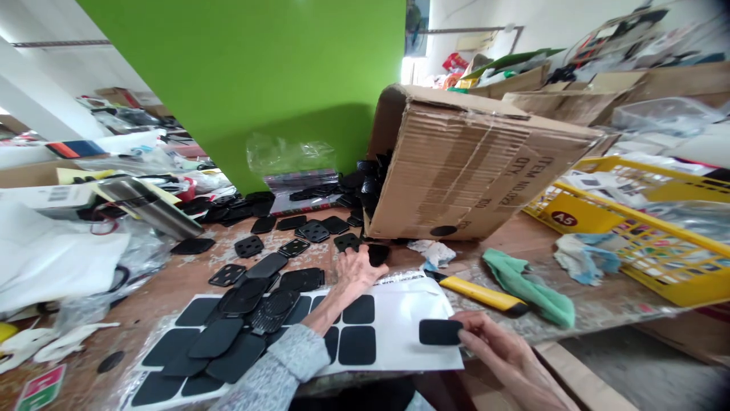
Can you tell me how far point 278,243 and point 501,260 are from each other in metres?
0.524

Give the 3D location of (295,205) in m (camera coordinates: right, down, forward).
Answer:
(-0.240, 0.004, 0.586)

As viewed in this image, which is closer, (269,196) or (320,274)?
(320,274)

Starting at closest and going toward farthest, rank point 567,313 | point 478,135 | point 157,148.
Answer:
point 478,135
point 567,313
point 157,148

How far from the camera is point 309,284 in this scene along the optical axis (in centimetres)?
36.2

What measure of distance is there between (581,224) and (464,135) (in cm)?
48.3

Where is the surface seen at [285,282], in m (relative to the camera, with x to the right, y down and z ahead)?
(-0.171, 0.214, 0.368)

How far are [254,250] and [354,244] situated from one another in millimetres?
251

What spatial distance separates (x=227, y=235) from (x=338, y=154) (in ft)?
1.548

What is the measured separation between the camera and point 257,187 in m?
0.627

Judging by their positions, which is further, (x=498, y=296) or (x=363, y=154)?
(x=363, y=154)

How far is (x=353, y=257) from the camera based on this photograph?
0.337 m

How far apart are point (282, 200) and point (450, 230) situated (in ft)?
1.722

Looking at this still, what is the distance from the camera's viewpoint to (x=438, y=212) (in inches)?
12.72

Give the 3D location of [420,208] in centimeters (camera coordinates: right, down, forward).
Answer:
(8.9, 0.9, 31.3)

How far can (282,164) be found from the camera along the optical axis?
1.875ft

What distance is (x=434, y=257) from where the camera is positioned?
374 millimetres

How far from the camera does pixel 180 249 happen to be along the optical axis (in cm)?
48.0

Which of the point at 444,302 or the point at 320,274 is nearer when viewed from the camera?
the point at 444,302

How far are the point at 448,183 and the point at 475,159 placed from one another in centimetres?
5.4

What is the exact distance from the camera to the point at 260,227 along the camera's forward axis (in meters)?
0.537

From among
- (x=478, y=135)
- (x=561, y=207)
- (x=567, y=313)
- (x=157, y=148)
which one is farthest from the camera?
(x=157, y=148)

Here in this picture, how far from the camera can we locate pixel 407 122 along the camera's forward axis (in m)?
0.216
